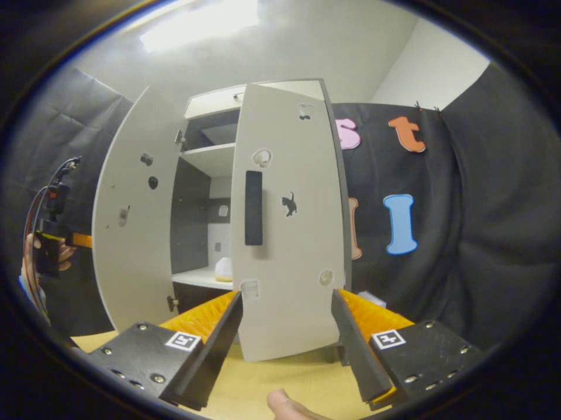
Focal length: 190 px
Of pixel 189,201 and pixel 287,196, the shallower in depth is pixel 287,196.
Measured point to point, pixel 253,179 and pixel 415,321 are 43.8 in apart.
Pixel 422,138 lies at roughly 29.5 in from the camera.
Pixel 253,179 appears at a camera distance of 13.9 in.
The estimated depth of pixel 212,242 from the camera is 29.4 in.
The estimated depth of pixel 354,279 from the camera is 29.9 in.
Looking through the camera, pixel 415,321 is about 25.1 in away.
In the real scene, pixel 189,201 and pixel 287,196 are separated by 16.7 in, point to point.
